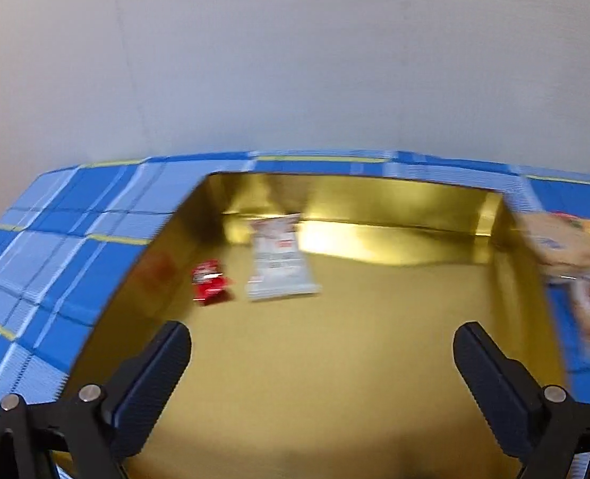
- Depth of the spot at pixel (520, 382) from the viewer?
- 6.5 centimetres
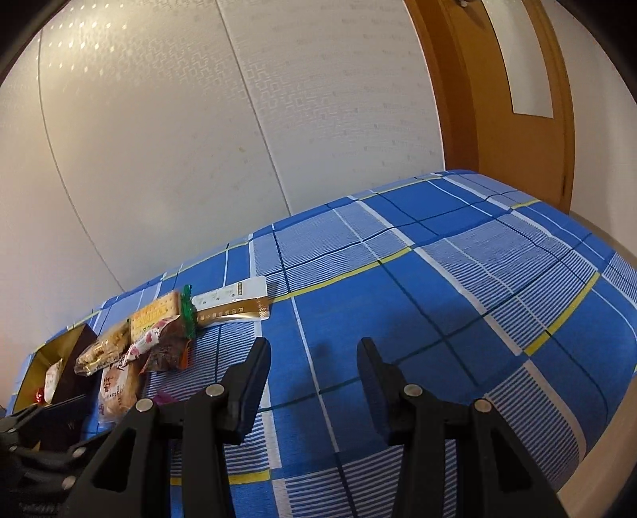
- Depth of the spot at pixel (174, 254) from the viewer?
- 40.6 centimetres
